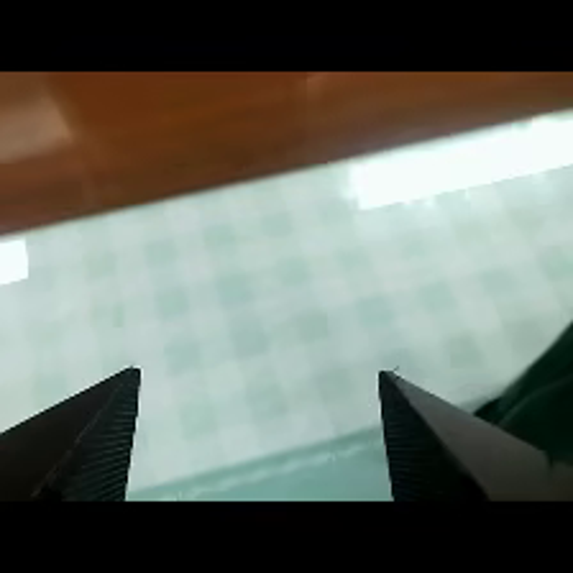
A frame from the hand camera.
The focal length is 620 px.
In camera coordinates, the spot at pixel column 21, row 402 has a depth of 68.9 centimeters.
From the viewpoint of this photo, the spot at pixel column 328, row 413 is 67.3 centimeters away.
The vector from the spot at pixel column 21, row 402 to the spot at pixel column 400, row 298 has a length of 45.3 centimeters.
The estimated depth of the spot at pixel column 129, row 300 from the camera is 74.6 centimeters.
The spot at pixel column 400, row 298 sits 73.7 centimeters from the camera.
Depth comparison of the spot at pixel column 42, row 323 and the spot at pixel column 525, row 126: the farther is the spot at pixel column 525, row 126.
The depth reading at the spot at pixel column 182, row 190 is 82.4 centimeters.
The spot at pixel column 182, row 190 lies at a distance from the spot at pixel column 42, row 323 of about 25.1 centimeters.
